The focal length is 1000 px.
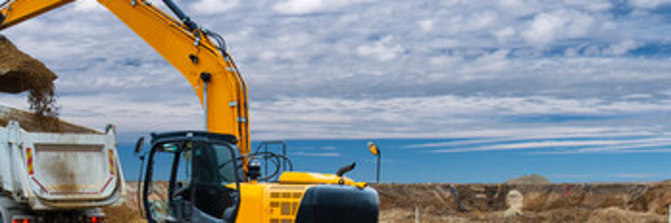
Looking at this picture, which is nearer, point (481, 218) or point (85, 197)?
point (85, 197)

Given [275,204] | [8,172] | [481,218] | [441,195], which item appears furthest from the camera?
[441,195]

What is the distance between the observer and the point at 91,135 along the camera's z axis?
17222 mm

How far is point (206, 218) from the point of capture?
12.2 m

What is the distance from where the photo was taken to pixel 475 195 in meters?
38.1

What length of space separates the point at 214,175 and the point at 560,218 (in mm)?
21150

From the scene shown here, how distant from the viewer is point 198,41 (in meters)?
14.8

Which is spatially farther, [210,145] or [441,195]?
[441,195]

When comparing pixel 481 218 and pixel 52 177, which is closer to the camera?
pixel 52 177

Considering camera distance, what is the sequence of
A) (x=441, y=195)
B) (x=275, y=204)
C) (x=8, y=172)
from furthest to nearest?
1. (x=441, y=195)
2. (x=8, y=172)
3. (x=275, y=204)

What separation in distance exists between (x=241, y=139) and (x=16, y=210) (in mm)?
4697

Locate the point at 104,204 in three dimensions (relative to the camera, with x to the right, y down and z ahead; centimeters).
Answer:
(-399, 161, 1739)

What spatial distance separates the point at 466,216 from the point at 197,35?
63.1 ft

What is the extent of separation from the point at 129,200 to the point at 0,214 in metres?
11.0

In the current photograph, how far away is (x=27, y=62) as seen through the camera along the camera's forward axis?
1718cm

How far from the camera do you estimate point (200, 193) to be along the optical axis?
1231 centimetres

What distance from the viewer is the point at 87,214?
17.3 metres

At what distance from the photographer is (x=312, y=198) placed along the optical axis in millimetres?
11804

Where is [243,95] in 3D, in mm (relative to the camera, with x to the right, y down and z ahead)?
(-1310, -230, 14299)

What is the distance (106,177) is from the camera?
17.4 meters

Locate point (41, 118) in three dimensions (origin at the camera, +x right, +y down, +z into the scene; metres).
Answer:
(-5.10, 0.12, 17.53)

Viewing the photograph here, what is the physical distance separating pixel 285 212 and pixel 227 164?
1048mm

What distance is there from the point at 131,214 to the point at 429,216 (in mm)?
11759
